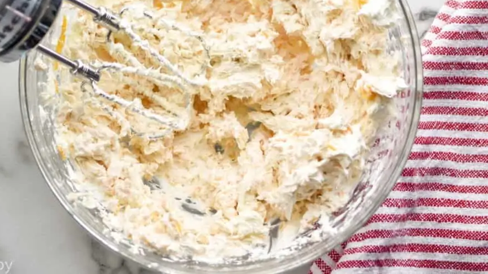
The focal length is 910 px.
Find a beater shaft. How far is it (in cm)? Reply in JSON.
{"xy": [72, 64], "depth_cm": 49.7}
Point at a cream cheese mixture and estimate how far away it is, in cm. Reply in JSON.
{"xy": [244, 97], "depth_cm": 57.6}
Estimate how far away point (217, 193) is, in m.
0.570
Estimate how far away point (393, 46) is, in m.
0.548
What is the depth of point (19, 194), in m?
0.585
